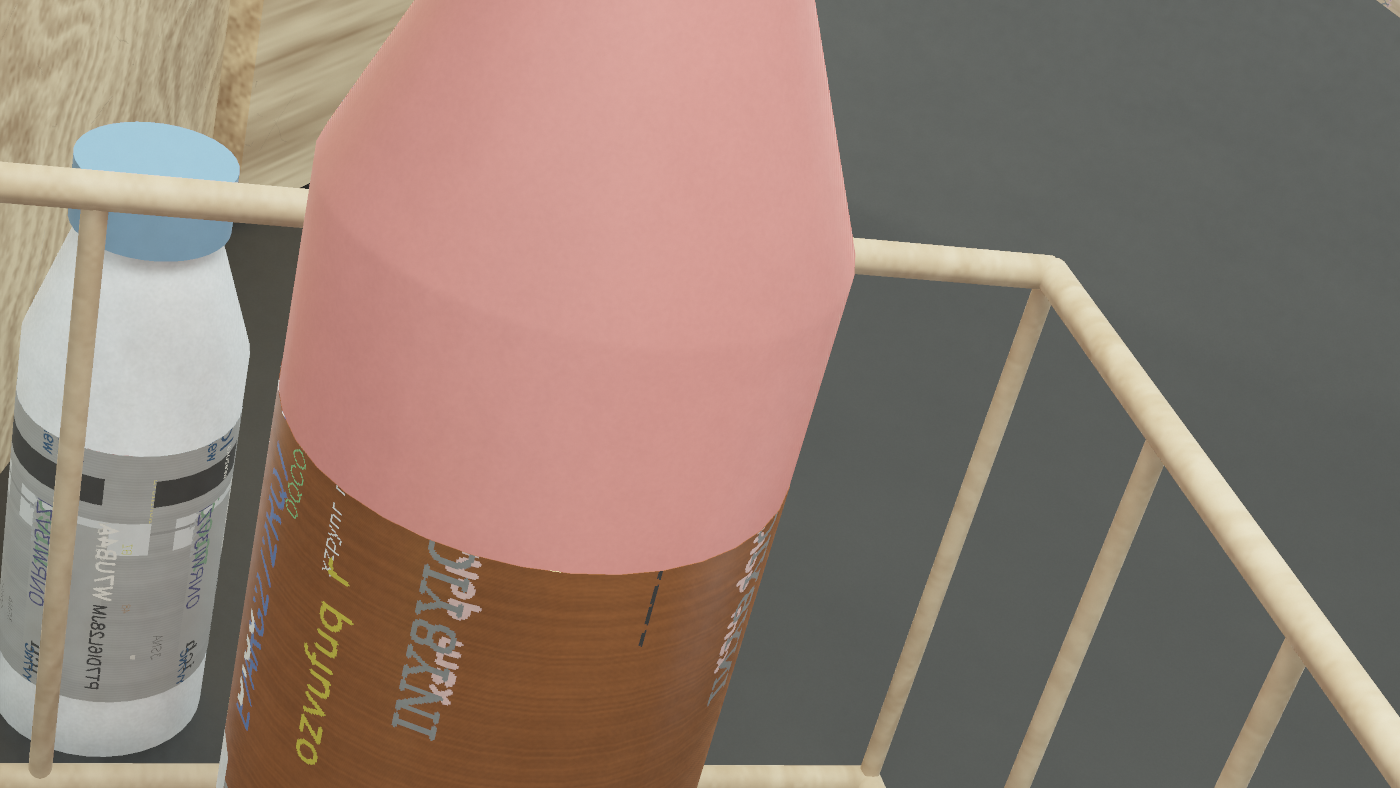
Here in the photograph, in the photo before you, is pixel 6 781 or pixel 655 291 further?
pixel 6 781

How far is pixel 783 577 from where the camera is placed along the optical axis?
0.559m

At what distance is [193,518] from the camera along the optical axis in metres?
0.426

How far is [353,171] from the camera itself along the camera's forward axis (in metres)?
0.278

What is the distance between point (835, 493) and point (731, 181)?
0.335 metres

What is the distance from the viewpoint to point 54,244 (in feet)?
1.686

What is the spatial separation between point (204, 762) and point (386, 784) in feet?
0.525

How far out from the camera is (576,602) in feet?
0.950

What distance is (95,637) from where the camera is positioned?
1.416ft

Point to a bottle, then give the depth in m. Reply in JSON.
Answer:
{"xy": [129, 460], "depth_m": 0.410}

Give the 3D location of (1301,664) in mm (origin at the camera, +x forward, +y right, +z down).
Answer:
(338, 94, 42)

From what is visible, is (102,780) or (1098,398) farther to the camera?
(1098,398)

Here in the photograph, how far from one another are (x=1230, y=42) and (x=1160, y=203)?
0.210 metres

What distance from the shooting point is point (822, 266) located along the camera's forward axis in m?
0.285

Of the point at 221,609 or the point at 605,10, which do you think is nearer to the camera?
the point at 605,10

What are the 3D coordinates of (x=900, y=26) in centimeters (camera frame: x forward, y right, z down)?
(91.6, 8.5, -15.5)

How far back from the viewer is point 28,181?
14.07 inches

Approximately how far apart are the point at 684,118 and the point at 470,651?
0.261ft
